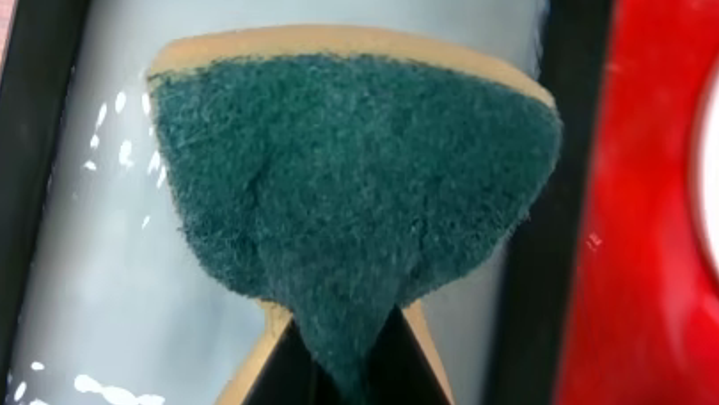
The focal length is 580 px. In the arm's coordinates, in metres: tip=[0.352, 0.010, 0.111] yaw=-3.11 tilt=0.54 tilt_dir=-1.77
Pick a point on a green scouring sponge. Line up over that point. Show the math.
Green scouring sponge: pixel (359, 139)
Spot straight below the gripper: (344, 337)
Error right in the image ≈ -0.002 m
Error up in the image ≈ 0.031 m
Image right, in the arm's axes = (cos(yaw), sin(yaw)) = (cos(-3.11), sin(-3.11)) = (-1.000, -0.032)
Image up, in the arm's axes = (-sin(yaw), cos(yaw)) = (0.032, -1.000)
Move = error right * image right + error up * image up = -0.002 * (-1.000, -0.032) + 0.031 * (0.032, -1.000) = (0.003, -0.031) m
New position = tip + move = (0.352, 0.010) + (0.003, -0.031) = (0.355, -0.021) m
Distance to move = sqrt(0.003^2 + (-0.031)^2) = 0.031 m
Already lined up (within 0.02 m)? 0.031 >= 0.02, so no
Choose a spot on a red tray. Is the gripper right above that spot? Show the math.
Red tray: pixel (675, 373)
Spot straight below the gripper: (344, 337)
Error right in the image ≈ 0.154 m
Error up in the image ≈ -0.055 m
Image right, in the arm's axes = (cos(yaw), sin(yaw)) = (cos(-3.11), sin(-3.11)) = (-1.000, -0.032)
Image up, in the arm's axes = (-sin(yaw), cos(yaw)) = (0.032, -1.000)
Move = error right * image right + error up * image up = 0.154 * (-1.000, -0.032) + (-0.055) * (0.032, -1.000) = (-0.156, 0.050) m
New position = tip + move = (0.352, 0.010) + (-0.156, 0.050) = (0.196, 0.060) m
Distance to move = sqrt((-0.156)^2 + 0.050^2) = 0.164 m
Lined up (within 0.02 m)? 0.164 >= 0.02, so no
